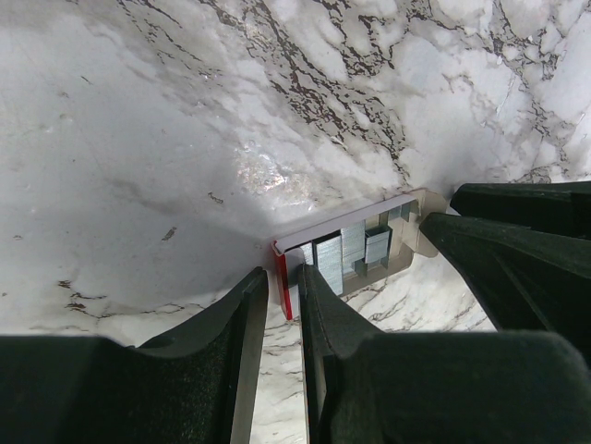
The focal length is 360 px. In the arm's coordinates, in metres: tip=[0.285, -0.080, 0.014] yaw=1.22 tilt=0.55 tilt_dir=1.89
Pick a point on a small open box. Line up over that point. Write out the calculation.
Small open box: pixel (342, 222)
Going straight down, the gripper lands at: (281, 271)
Offset right in the picture ≈ 0.029 m
Offset up in the picture ≈ 0.015 m
Picture right, in the arm's axes = (cos(yaw), sin(yaw)) = (cos(1.22), sin(1.22)) = (0.344, 0.939)
Picture up, in the arm's axes = (-sin(yaw), cos(yaw)) = (-0.939, 0.344)
Move = offset right · picture right + offset up · picture up = 0.029 · (0.344, 0.939) + 0.015 · (-0.939, 0.344) = (-0.004, 0.032) m
New position = tip + move = (0.285, -0.080) + (-0.004, 0.032) = (0.281, -0.048) m
Distance to move = √((-0.004)² + 0.032²) = 0.032 m
Lined up already (within 0.02 m)? 0.032 ≥ 0.02, so no
